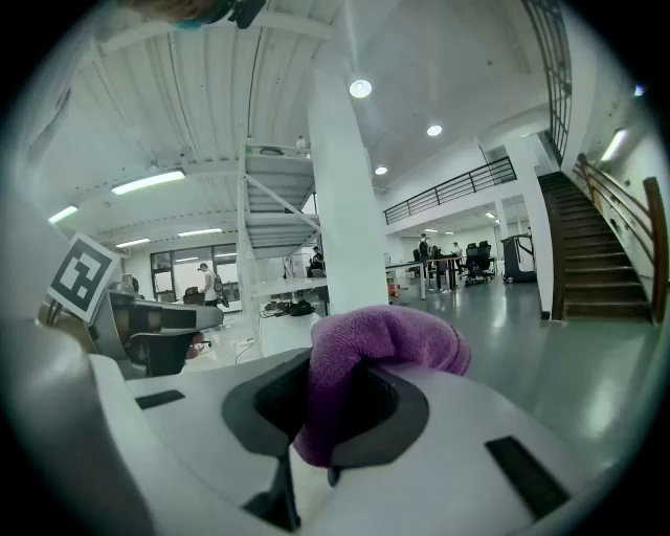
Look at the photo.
Input: How far away does the purple cloth sit from the point where this was shot in mm? A rough figure will do. It may not be in the frame, in which case answer "not visible".
Output: 87
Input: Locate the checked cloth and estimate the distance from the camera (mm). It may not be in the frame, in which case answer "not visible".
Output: not visible
Input: Point to a white pillar, then give the depth in mm. It may not be in the frame, in which case answer "not visible".
Output: (x=347, y=208), 721 mm
